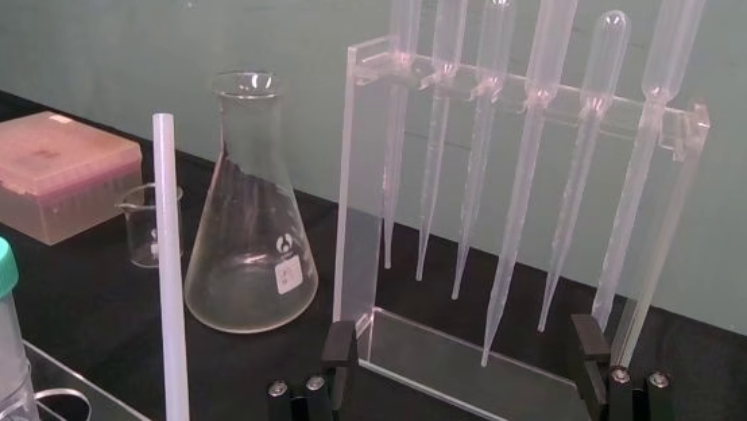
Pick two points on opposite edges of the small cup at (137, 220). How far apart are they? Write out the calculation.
Real size ≈ 5.5 cm
Edge pixels: (135, 188), (140, 266)
Apparent size = sqrt((140 - 135)^2 + (266 - 188)^2) = 78 px
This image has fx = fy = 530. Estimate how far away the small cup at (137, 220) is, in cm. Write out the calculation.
Depth = focal length * real size / apparent size = 530 * 5.5 / 78 = 37.4 cm
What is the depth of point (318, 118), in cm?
79.7
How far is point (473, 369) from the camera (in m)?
0.314
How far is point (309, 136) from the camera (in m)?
0.816
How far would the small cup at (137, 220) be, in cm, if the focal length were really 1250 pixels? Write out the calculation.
Depth = focal length * real size / apparent size = 1250 * 5.5 / 78 = 88.1 cm
